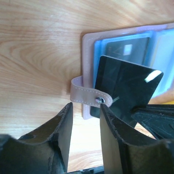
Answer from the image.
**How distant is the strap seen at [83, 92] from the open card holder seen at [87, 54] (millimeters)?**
They're about 36 mm apart.

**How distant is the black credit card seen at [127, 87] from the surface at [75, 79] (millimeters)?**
They're about 51 mm apart.

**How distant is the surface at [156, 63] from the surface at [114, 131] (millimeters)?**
They're about 139 mm apart.

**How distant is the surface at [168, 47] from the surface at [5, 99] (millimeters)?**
They're about 184 mm apart.

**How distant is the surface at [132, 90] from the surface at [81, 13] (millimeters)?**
They're about 83 mm apart.

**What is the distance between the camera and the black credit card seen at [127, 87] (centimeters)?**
Close to 14.9 cm.

